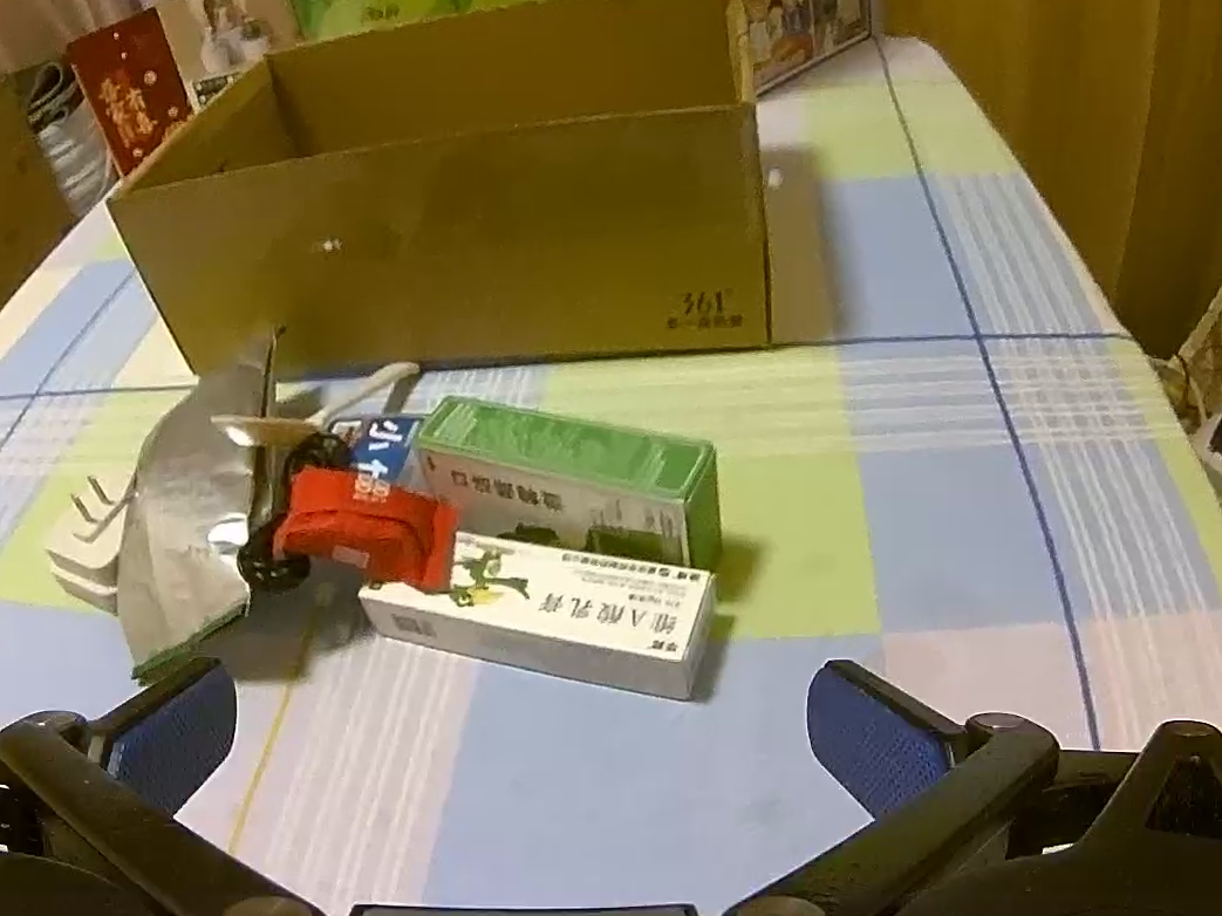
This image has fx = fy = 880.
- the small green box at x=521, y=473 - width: 4.8 centimeters.
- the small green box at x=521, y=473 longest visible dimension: 11.6 centimeters.
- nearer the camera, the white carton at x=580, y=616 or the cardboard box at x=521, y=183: The white carton.
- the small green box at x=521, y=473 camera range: 32.2 centimeters.
